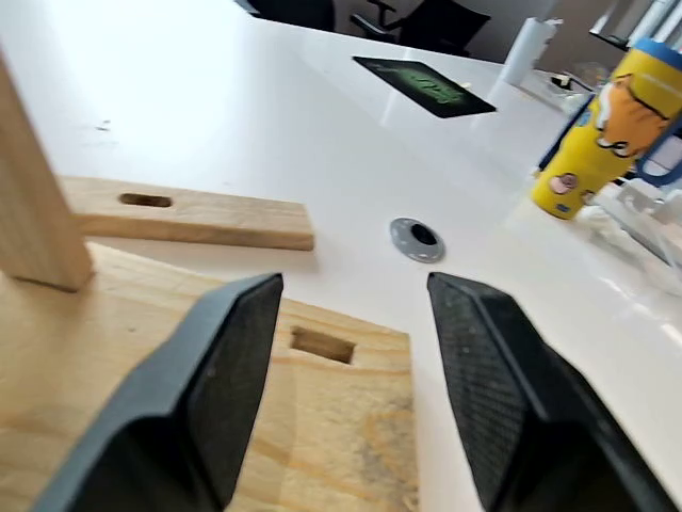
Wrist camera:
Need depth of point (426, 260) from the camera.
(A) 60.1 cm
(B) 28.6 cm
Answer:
B
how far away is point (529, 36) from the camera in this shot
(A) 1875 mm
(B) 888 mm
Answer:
B
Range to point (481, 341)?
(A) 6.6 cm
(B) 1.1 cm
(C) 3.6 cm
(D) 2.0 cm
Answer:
A
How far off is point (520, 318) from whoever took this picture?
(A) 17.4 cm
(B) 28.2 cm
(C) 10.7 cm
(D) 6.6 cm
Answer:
D
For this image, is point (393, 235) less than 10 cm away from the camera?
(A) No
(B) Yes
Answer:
A
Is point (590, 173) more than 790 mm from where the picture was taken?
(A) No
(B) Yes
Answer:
A
